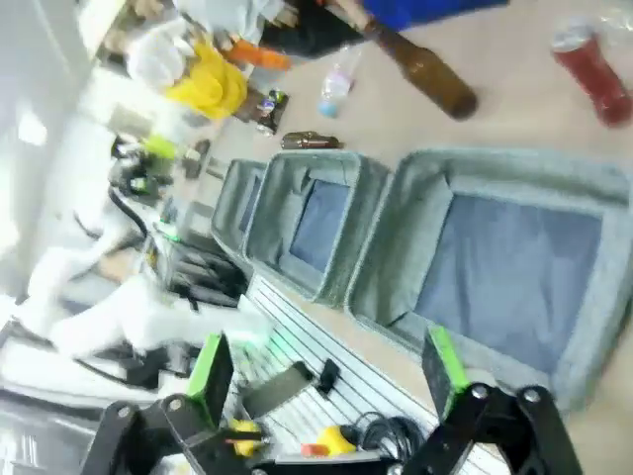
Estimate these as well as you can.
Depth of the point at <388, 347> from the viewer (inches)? 17.9in
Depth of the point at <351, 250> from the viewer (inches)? 18.8in
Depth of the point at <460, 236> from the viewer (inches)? 16.1in
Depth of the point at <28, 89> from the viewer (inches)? 98.1in
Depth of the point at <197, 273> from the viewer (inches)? 103.1in
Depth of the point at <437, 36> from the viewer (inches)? 21.1in
